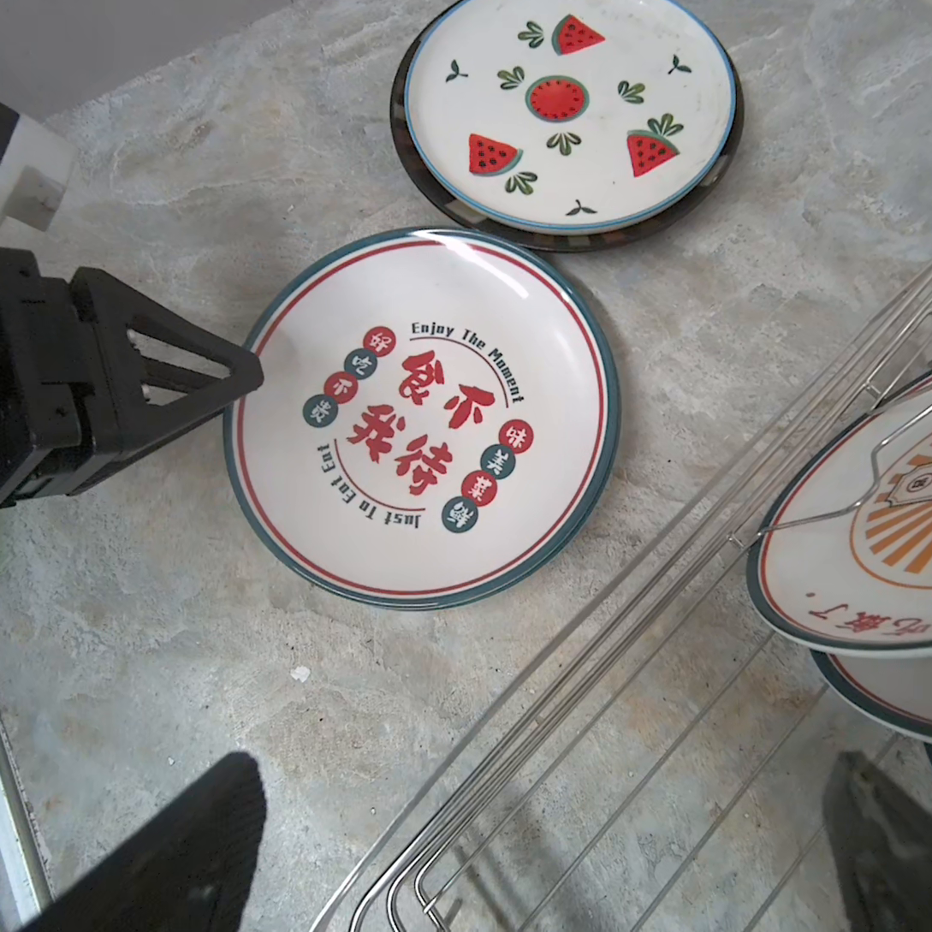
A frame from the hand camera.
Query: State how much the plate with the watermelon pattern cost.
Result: I can't tell from the photo how much that plate cost.
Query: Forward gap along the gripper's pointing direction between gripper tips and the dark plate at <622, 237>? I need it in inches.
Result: About 11.2 in.
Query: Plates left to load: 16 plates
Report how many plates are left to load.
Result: 16 plates.
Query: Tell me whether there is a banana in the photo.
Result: No, there is no banana in the photo.
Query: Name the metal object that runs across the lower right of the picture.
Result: A wire rack.
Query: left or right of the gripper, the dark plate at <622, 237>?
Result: Right.
